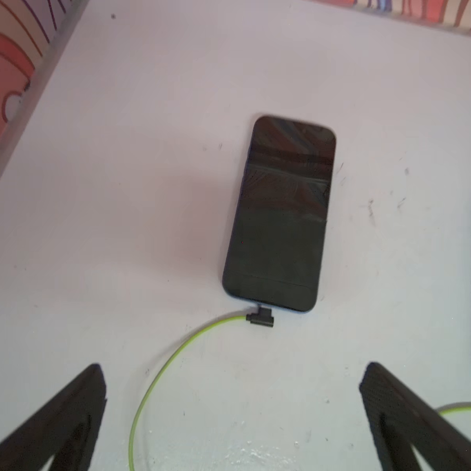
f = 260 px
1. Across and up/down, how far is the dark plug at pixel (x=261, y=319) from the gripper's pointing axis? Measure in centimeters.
right: 2.1 / down: 5.0
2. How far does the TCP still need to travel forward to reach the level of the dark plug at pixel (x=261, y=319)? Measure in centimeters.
8.0
